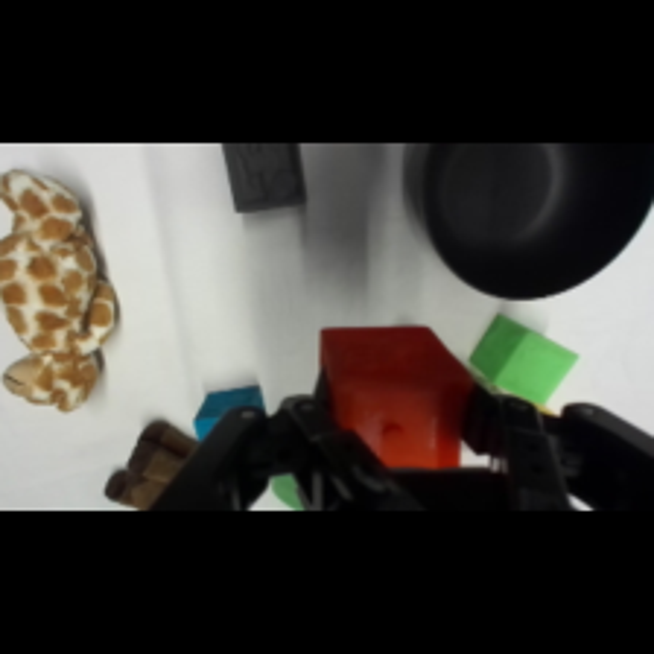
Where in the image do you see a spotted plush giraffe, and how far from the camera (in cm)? (51, 284), 26.3 cm
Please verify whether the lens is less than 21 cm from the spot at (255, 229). no
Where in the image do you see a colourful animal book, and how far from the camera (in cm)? no colourful animal book in view
